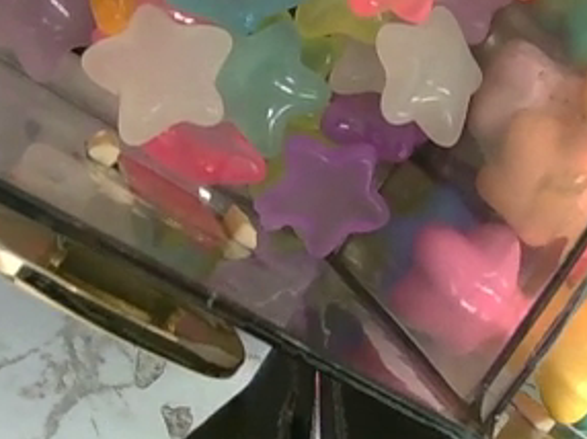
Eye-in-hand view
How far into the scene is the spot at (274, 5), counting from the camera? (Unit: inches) Roughly 4.7 in from the viewpoint.
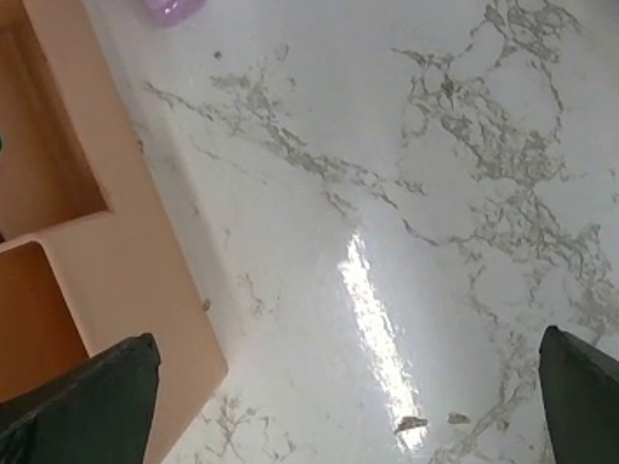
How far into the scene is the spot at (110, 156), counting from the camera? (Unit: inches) Roughly 10.2 in from the viewpoint.
